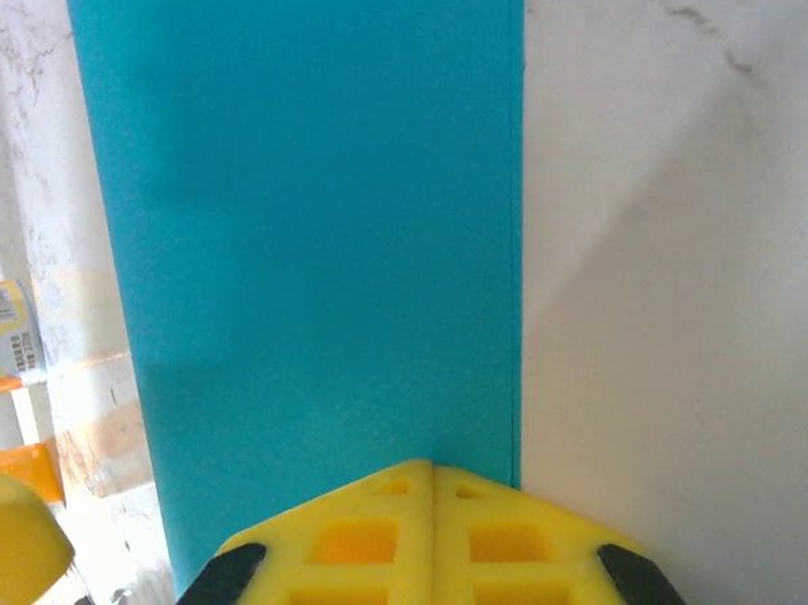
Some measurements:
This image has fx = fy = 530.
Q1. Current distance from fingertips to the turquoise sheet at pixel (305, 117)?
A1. 2.7 in

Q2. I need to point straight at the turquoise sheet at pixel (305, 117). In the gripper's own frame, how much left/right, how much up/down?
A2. 0.9 in to the left, then 2.4 in up

